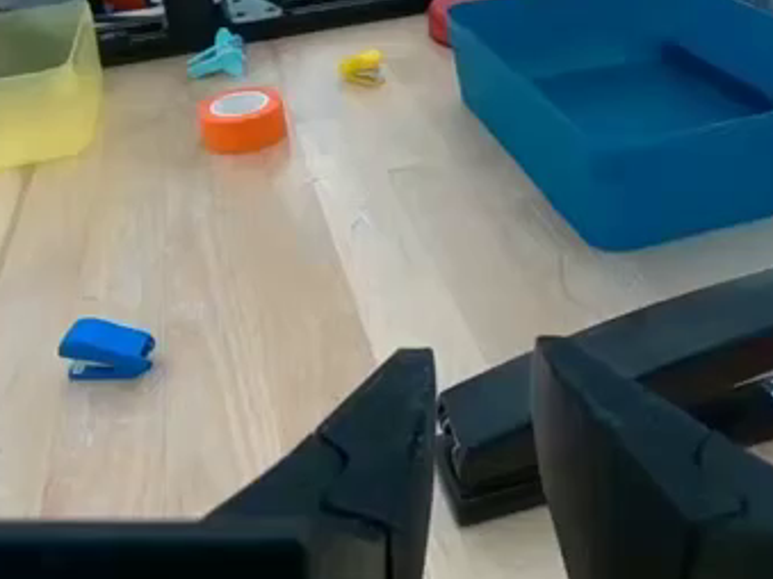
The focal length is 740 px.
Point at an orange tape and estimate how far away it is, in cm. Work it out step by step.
Position in the image: (240, 115)
Edges: (201, 127), (284, 113)
Size in the image = √((284 - 201)² + (127 - 113)²) = 84 px
Real size ≈ 5.8 cm
Distance = focal length × real size / size in the image = 740 × 5.8 / 84 = 51.1 cm
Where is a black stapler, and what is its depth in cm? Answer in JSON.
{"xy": [712, 347], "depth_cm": 25.1}
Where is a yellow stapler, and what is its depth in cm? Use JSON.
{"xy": [363, 64], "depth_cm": 59.9}
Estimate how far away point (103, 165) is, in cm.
52.1
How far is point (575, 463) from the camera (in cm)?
8.4
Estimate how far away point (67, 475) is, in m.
0.291
